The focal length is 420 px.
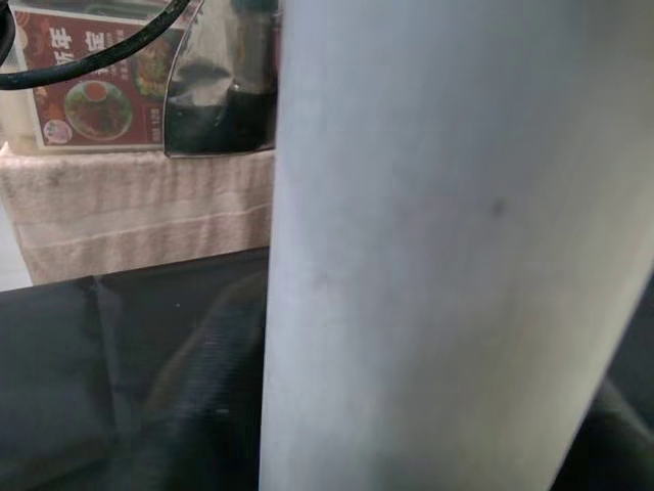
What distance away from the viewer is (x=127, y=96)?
0.588 meters

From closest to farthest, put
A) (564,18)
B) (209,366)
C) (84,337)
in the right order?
(564,18) < (209,366) < (84,337)

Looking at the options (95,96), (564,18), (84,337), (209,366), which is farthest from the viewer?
(95,96)

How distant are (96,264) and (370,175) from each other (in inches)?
28.01

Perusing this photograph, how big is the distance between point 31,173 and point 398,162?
0.666 meters

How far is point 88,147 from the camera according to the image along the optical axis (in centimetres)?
59.6

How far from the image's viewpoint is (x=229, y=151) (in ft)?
2.257

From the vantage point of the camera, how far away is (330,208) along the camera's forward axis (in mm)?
52

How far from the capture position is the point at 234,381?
62mm

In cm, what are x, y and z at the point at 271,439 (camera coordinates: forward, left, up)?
(6.0, 0.8, -2.9)

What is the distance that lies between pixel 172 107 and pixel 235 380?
25.07 inches

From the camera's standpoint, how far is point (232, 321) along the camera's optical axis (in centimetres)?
6.8

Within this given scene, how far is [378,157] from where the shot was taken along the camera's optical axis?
0.047 meters

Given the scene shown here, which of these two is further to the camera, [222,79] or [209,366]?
[222,79]

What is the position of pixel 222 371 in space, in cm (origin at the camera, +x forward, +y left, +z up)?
(6.2, 1.6, -1.9)

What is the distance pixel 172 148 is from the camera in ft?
2.103

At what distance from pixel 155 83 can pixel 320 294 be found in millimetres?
638

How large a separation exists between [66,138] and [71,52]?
0.116 metres

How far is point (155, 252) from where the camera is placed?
69.5cm

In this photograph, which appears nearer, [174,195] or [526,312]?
[526,312]

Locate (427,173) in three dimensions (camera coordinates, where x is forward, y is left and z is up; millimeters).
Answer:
(46, -11, 8)

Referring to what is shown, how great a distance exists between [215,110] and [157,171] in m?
0.130

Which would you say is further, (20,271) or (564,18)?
(20,271)
